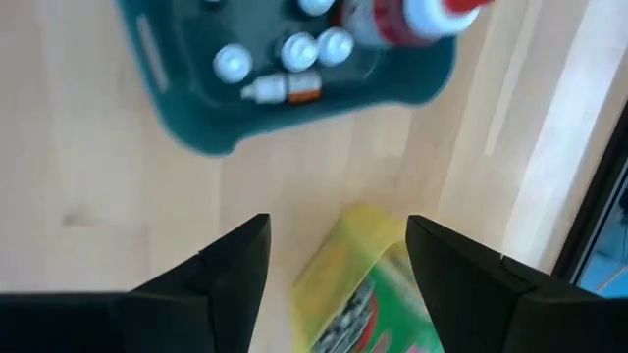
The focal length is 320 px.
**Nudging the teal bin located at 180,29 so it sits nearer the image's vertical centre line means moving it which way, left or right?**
right

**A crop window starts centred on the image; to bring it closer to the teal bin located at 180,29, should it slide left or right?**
left

